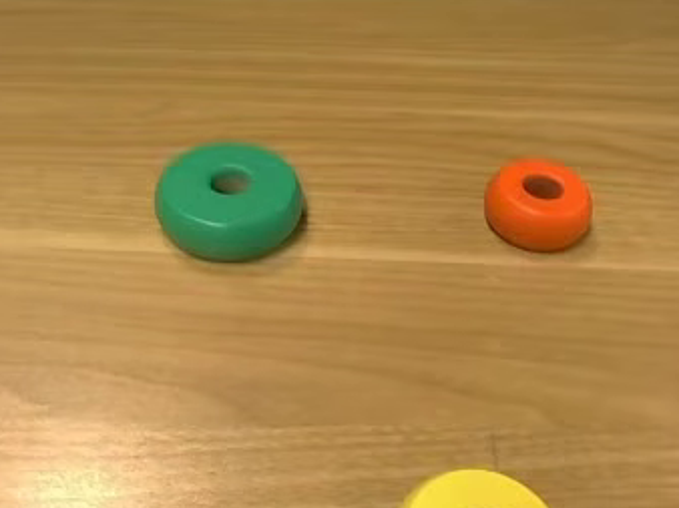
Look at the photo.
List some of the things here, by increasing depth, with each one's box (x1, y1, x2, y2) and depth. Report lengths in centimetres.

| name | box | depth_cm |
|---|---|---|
| green ring | [155, 143, 303, 261] | 29.3 |
| orange ring | [484, 159, 593, 251] | 31.2 |

